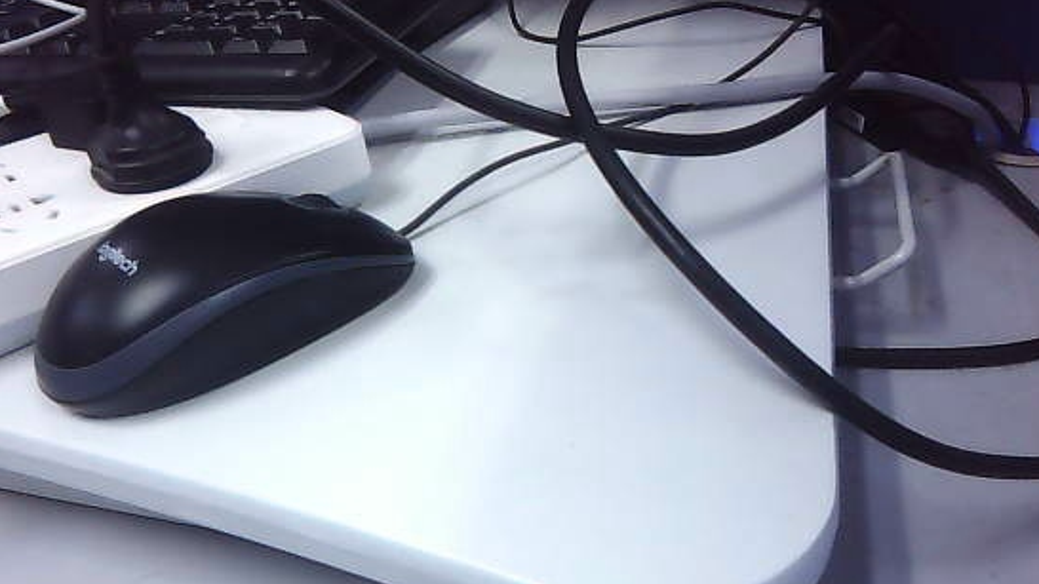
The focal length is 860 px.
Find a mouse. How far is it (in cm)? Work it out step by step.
Position in the image: (217, 301)
Edge pixels: (34, 366), (367, 214)
Size in pixels = sqrt((367 - 34)**2 + (366 - 214)**2) = 366 px
Actual size ~ 10.0 cm
Distance from the camera = focal length * actual size / size in pixels = 860 * 10.0 / 366 = 23.5 cm
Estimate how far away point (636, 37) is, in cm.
45.5
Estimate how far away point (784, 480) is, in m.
0.196
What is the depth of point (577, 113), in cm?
23.6
